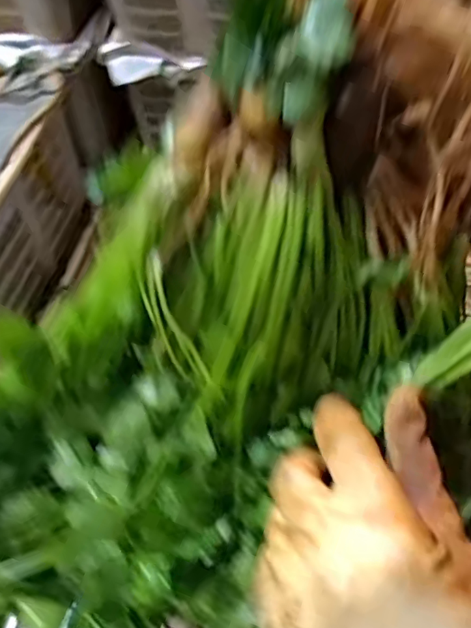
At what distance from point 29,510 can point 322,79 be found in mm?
218

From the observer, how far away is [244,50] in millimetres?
184

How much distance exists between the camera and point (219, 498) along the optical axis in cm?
23.1

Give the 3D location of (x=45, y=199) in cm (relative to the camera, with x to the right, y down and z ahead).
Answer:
(-46.3, -26.6, 136.9)

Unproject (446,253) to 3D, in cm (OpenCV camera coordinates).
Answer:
(9.7, -2.5, 24.3)

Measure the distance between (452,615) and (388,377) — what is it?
9.1cm

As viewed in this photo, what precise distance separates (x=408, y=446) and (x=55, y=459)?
149 millimetres

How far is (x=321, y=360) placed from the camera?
22.4cm

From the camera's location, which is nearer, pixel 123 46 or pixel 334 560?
pixel 334 560

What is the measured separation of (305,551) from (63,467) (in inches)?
4.49

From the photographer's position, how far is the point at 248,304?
0.208 m

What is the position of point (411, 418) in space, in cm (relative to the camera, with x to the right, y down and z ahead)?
(6.9, 4.3, 20.2)

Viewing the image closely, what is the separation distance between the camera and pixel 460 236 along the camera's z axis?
0.237 m

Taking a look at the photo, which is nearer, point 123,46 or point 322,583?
point 322,583

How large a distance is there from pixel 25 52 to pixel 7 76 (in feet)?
0.234

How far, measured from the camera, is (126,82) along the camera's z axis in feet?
4.456

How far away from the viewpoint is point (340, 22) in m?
0.168

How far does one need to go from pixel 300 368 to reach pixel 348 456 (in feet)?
0.159

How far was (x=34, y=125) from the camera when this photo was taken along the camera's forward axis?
1.193 metres

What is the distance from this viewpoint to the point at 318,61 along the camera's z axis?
172mm
